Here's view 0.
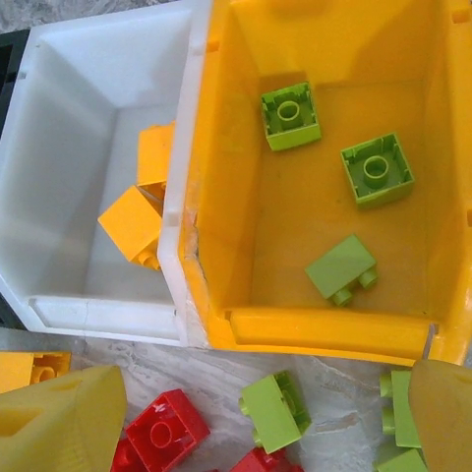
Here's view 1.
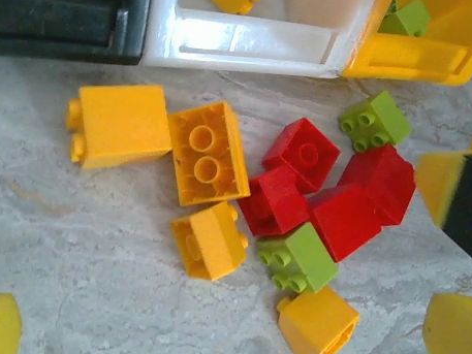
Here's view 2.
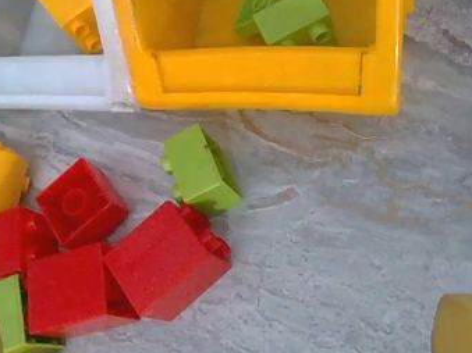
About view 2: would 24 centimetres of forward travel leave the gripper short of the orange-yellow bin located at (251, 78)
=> no
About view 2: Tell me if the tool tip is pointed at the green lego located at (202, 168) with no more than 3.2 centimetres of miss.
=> no
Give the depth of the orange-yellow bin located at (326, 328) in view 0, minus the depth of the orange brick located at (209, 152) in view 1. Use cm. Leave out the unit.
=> -2.8
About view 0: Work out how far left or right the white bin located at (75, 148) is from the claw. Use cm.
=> 12.6 to the left
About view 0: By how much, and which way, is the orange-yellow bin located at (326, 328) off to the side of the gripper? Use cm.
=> 2.8 to the right
